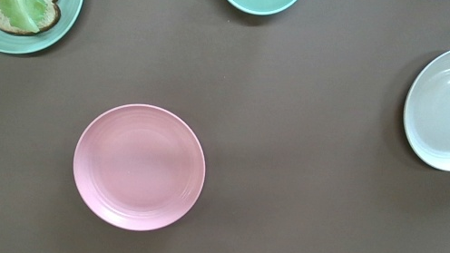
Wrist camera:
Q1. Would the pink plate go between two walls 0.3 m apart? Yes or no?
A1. Yes.

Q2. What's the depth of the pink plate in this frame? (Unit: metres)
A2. The depth is 0.555 m.

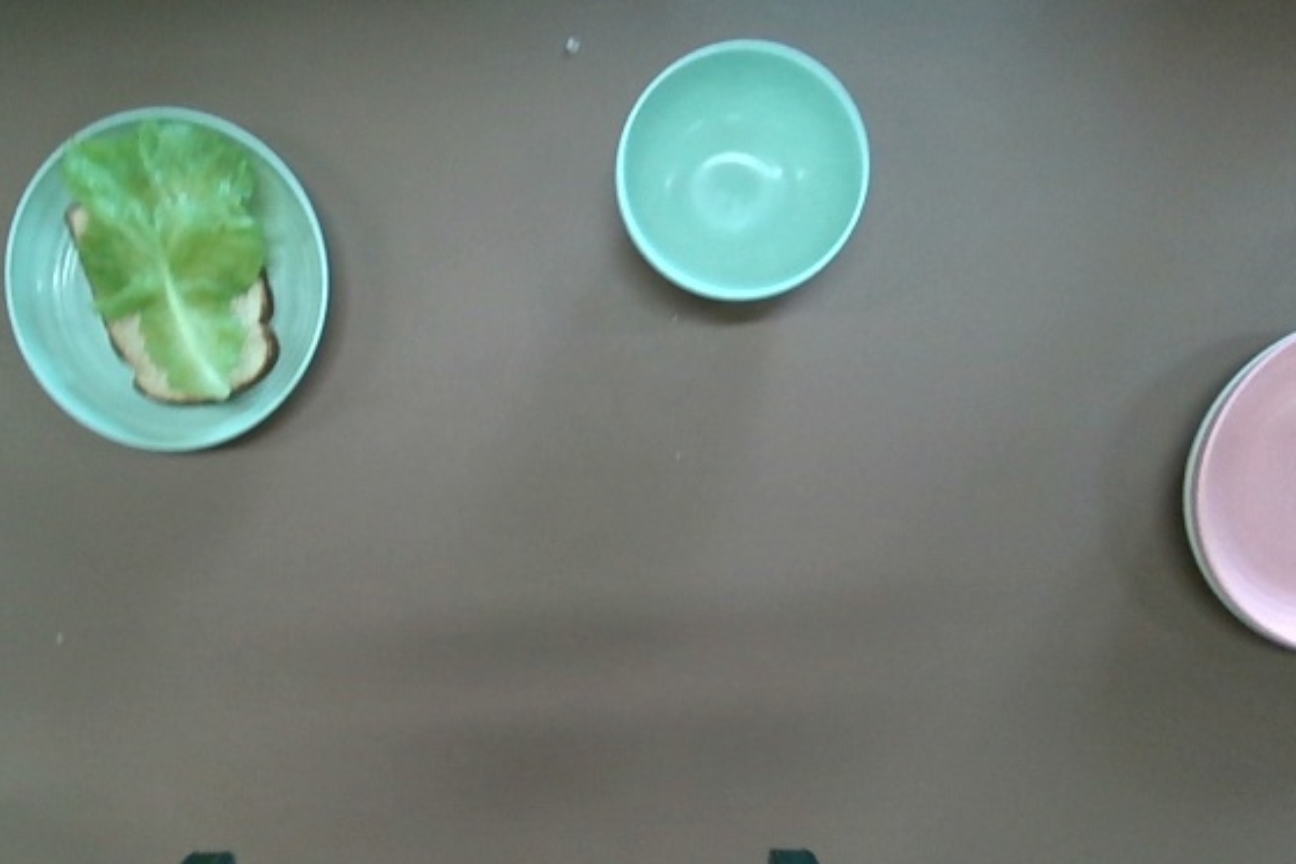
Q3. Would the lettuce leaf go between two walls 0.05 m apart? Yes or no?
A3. No.

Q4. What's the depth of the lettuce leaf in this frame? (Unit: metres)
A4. The depth is 0.519 m.

